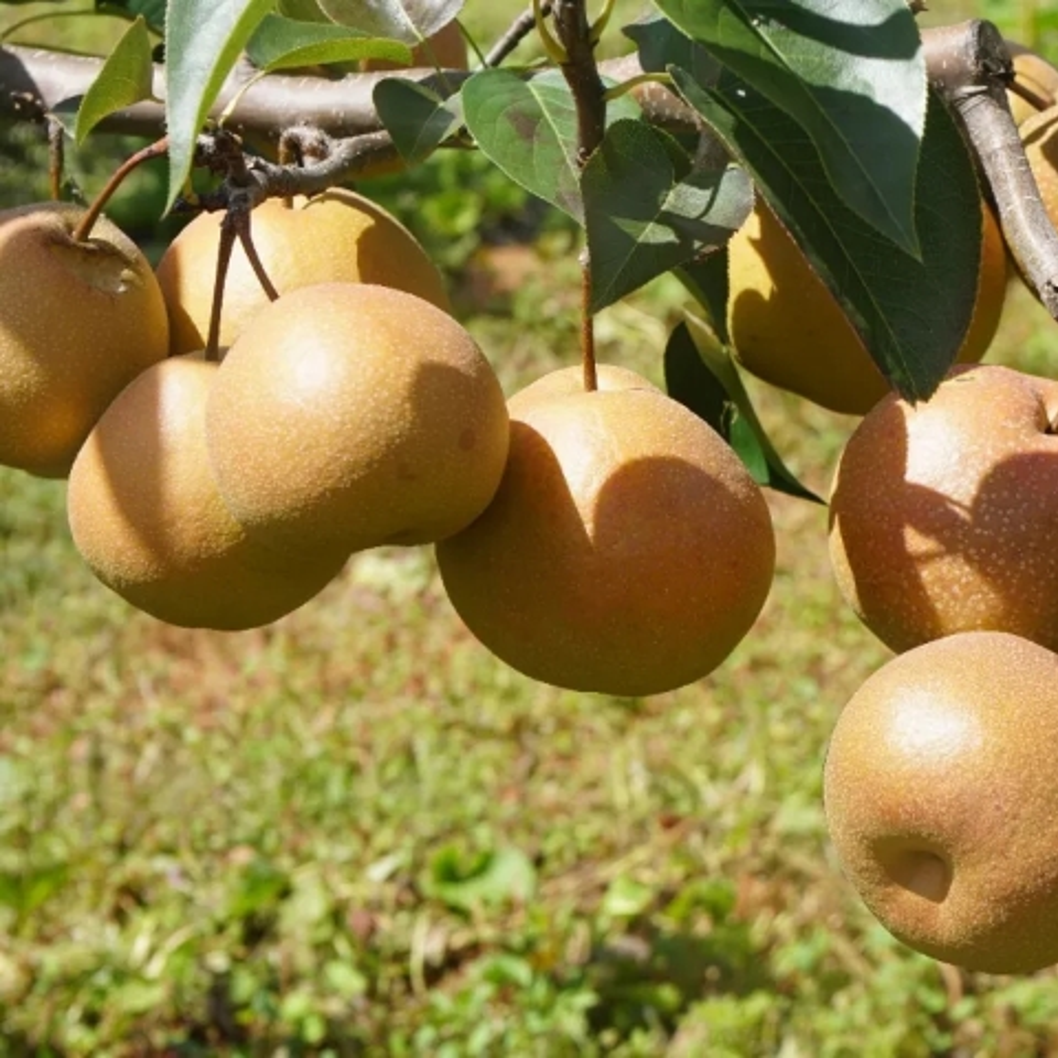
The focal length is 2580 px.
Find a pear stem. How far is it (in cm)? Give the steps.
Position in the image: (219, 289)
Edges: (210, 362), (230, 212)
Size in the image = √((230 − 210)² + (362 − 212)²) = 151 px
Actual size ≈ 4.2 cm
Depth = focal length × actual size ÷ size in the image = 2580 × 4.2 ÷ 151 = 71.8 cm
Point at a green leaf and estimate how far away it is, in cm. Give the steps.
Position in the image: (849, 247)
Edges: (682, 71), (964, 336)
Size in the image = √((964 − 682)² + (336 − 71)²) = 387 px
Actual size ≈ 9.7 cm
Depth = focal length × actual size ÷ size in the image = 2580 × 9.7 ÷ 387 = 64.7 cm
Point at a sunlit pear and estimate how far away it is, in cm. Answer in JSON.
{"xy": [988, 801], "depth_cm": 62.7}
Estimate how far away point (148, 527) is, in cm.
70.4
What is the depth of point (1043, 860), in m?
0.63
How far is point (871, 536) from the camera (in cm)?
70.4
